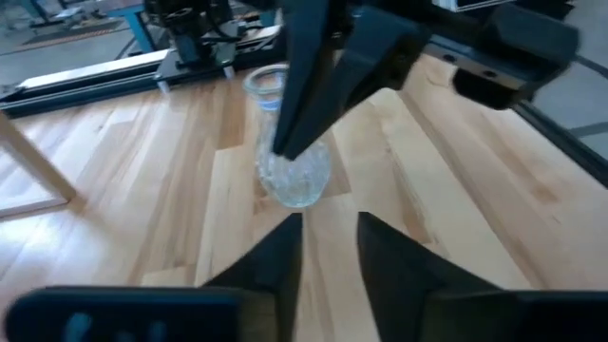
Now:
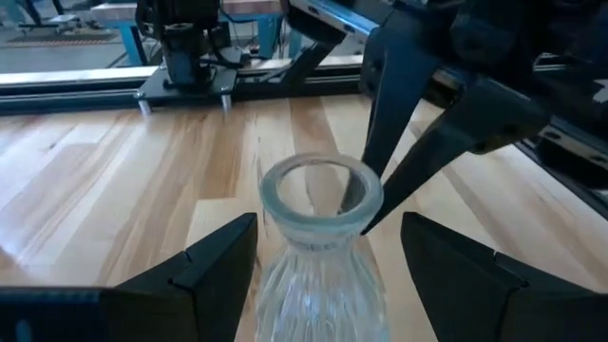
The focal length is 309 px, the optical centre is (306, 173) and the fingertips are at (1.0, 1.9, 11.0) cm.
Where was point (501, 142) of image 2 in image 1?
[404, 64]
